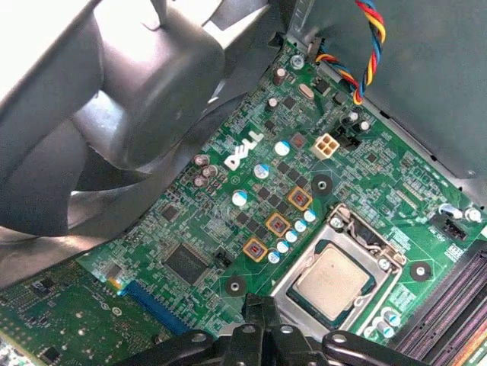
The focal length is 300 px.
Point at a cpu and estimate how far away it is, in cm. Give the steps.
Location: (331, 277)
Endpoints: (313, 305), (351, 260)
Size in the image = √((351 - 313)² + (305 - 260)²) = 59 px
Actual size ≈ 3.2 cm
Depth = focal length × actual size / size in the image = 300 × 3.2 / 59 = 16.3 cm
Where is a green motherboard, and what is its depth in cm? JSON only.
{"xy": [191, 229], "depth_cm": 17.0}
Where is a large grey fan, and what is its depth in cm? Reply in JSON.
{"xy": [115, 114], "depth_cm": 5.6}
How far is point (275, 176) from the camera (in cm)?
17.0
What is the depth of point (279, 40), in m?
0.102
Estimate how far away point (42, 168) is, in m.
0.058
